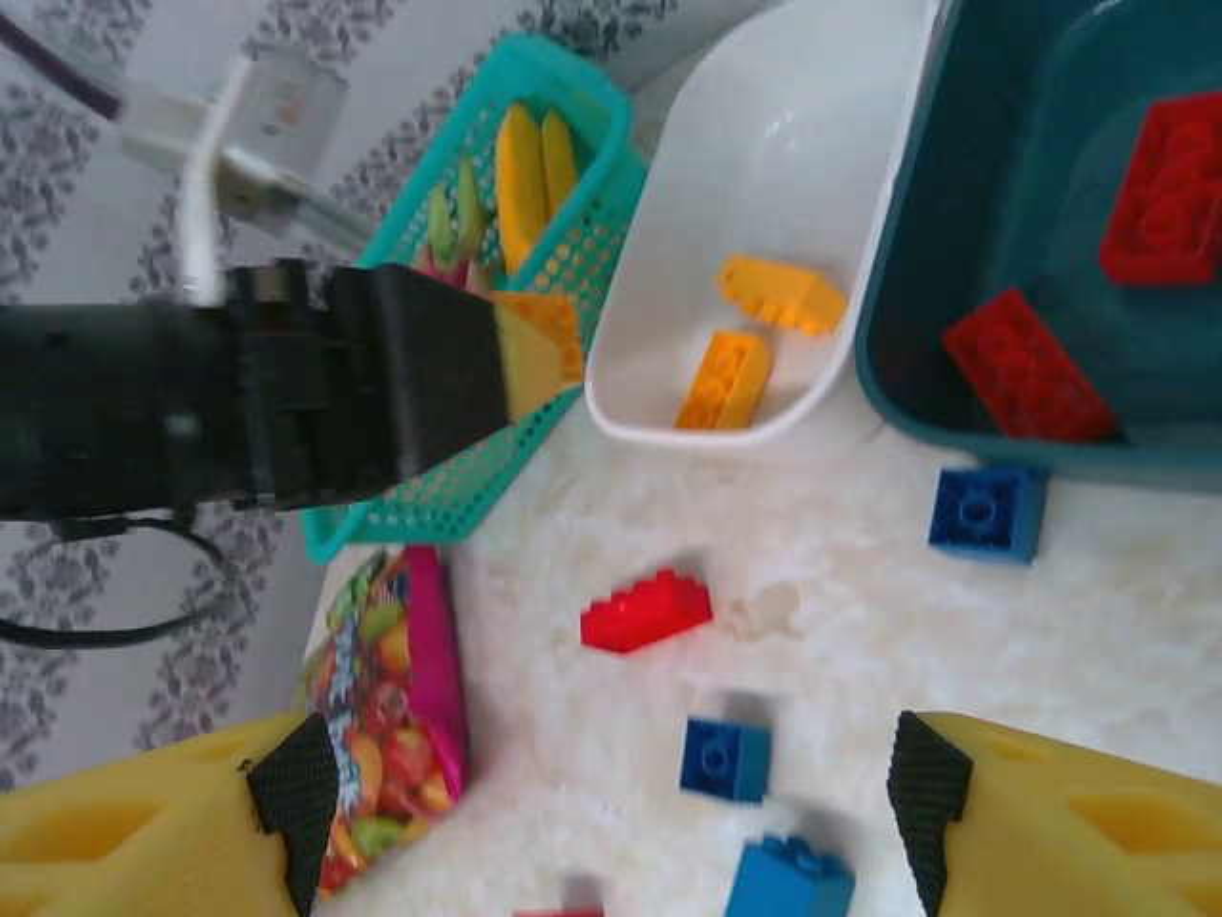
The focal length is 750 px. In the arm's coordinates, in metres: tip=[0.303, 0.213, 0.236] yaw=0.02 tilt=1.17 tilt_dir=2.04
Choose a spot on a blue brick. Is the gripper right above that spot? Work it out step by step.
Blue brick: pixel (726, 757)
Spot straight below the gripper: (1137, 836)
Error right in the picture ≈ -0.137 m
Error up in the picture ≈ 0.038 m
Picture right, in the arm's axes = (cos(yaw), sin(yaw)) = (cos(0.02), sin(0.02)) = (1.000, 0.020)
Picture up, in the arm's axes = (-sin(yaw), cos(yaw)) = (-0.020, 1.000)
Move = error right · picture right + error up · picture up = -0.137 · (1.000, 0.020) + 0.038 · (-0.020, 1.000) = (-0.138, 0.035) m
Target = tip + move = (0.303, 0.213) + (-0.138, 0.035) = (0.165, 0.248) m
Distance to move = √((-0.138)² + 0.035²) = 0.142 m
Lined up (within 0.02 m)? 0.142 ≥ 0.02, so no
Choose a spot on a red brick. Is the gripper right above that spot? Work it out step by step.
Red brick: pixel (646, 612)
Spot straight below the gripper: (1137, 836)
Error right in the picture ≈ -0.171 m
Error up in the picture ≈ 0.108 m
Picture right, in the arm's axes = (cos(yaw), sin(yaw)) = (cos(0.02), sin(0.02)) = (1.000, 0.020)
Picture up, in the arm's axes = (-sin(yaw), cos(yaw)) = (-0.020, 1.000)
Move = error right · picture right + error up · picture up = -0.171 · (1.000, 0.020) + 0.108 · (-0.020, 1.000) = (-0.173, 0.105) m
Target = tip + move = (0.303, 0.213) + (-0.173, 0.105) = (0.130, 0.318) m
Distance to move = √((-0.173)² + 0.105²) = 0.202 m
Lined up (within 0.02 m)? 0.202 ≥ 0.02, so no
